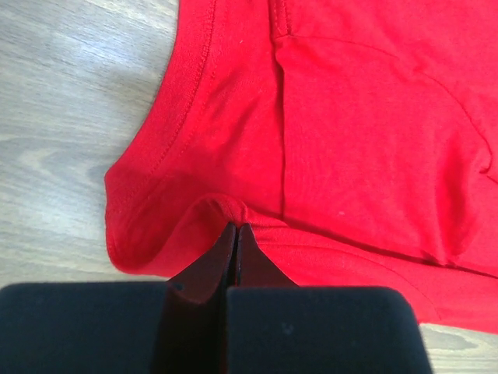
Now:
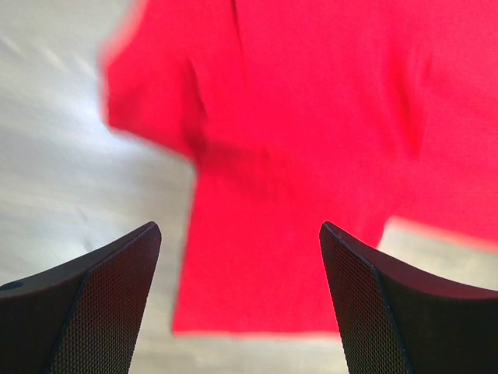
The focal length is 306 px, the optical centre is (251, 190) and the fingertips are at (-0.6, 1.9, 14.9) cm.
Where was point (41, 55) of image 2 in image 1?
[32, 173]
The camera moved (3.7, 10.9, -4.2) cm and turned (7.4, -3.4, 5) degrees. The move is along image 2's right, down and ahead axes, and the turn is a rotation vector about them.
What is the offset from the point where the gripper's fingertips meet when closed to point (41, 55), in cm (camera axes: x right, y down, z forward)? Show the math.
Match in image 1: (32, 173)
Lens distortion: small
With the camera's turn undone = (32, 173) rotated by (-7.4, 3.4, -5) degrees = (58, 230)
Shift in y = 230 - 55 = 175 px
Pixels from centre = 230 - 190 = 40 px
Depth = (focal length · move down - pixels from centre · move ahead) / shift = (306 · 10.9 - 40 · (-4.2)) / 175 = (3335.4 - (-168)) / 175 = 3503.4 / 175 = 20.0 cm
Right of the camera ≈ -13.9 cm
Down from the camera ≈ -9.0 cm
From the fingertips = (right, down, depth) - fingertips = (-13.9, -9.0, 20.0) - (-0.6, 1.9, 14.9) = (-13.3, -10.9, 5.1) cm
Between the fingers? no
